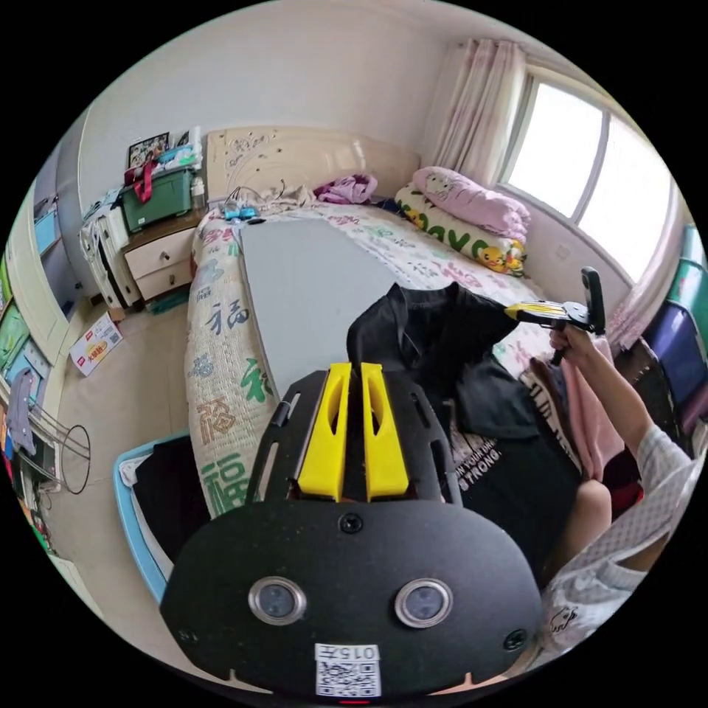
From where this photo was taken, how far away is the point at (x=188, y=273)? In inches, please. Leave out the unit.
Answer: 42
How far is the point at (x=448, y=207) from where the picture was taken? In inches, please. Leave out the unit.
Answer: 45
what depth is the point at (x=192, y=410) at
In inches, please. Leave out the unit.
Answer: 13
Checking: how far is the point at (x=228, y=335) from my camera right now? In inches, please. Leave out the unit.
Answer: 18
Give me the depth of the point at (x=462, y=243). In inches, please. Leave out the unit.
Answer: 44
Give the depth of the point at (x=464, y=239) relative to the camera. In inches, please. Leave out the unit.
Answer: 43
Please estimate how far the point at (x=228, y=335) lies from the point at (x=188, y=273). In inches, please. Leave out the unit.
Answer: 46
